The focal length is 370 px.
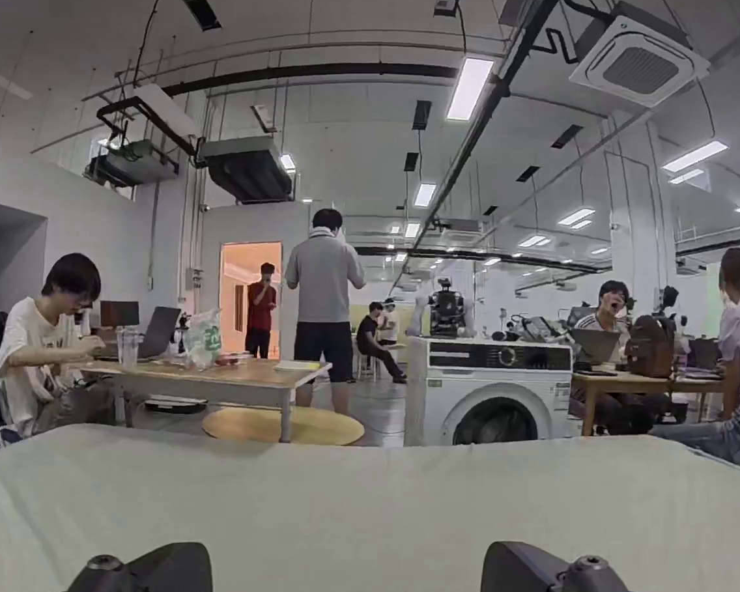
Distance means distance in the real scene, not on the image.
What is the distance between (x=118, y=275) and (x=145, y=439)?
17.187ft

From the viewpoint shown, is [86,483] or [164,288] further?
[164,288]

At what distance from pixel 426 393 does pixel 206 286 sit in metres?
5.787

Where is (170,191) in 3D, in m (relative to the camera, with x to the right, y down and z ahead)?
(-3.298, -1.922, 5.643)

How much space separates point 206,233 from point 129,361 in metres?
5.744

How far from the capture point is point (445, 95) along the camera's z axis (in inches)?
247.81

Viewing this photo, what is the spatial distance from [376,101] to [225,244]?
380.7cm

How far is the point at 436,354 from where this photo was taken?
129.4 cm

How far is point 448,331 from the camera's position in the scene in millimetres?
3367

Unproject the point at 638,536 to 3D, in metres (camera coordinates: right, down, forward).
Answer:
(0.446, 0.349, 0.405)

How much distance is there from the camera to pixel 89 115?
4142 millimetres

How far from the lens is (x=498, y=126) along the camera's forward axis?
7.022 metres

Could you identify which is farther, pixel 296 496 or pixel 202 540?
pixel 296 496

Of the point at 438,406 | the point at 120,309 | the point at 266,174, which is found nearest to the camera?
the point at 438,406

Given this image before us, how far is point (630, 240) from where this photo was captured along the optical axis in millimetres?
5685

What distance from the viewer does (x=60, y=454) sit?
0.614 metres

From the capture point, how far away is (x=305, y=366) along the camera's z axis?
1302 mm

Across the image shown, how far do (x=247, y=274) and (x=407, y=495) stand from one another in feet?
20.258

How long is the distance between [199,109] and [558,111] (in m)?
6.427

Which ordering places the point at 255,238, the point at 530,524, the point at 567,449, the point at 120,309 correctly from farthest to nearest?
the point at 255,238, the point at 120,309, the point at 567,449, the point at 530,524

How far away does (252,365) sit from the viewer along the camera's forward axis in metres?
1.258

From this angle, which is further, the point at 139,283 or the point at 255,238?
the point at 255,238

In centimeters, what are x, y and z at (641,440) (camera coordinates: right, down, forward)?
(91.4, 41.6, 95.4)
